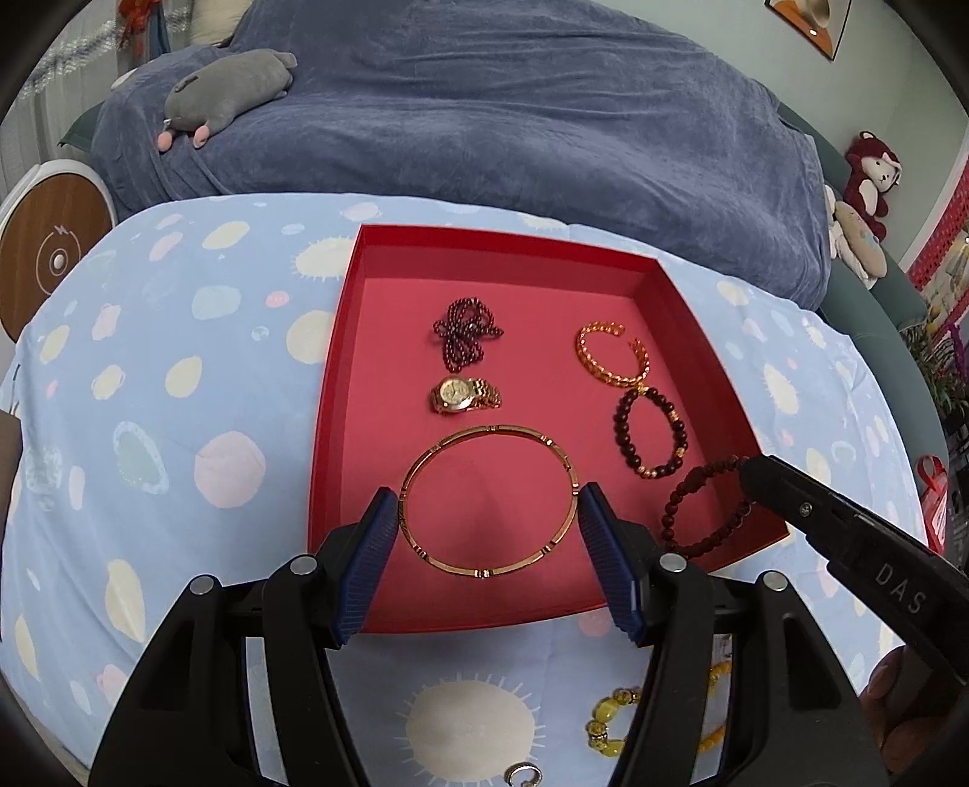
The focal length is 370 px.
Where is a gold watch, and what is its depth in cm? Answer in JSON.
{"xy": [455, 395], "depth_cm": 20.7}
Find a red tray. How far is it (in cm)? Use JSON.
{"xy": [492, 498], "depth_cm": 19.1}
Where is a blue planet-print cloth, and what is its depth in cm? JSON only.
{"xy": [173, 441], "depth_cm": 16.7}
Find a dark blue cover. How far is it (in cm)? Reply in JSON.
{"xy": [567, 110], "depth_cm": 80.4}
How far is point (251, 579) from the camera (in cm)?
14.0
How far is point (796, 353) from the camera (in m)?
0.352
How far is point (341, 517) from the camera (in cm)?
17.0
